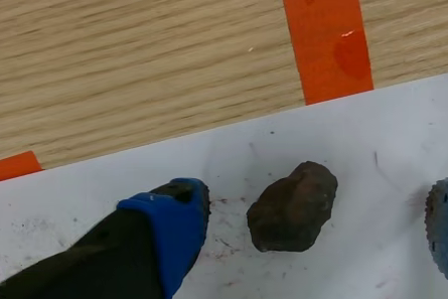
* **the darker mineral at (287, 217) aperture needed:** 2 centimetres
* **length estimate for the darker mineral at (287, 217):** 3 centimetres
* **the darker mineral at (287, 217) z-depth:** 11 centimetres
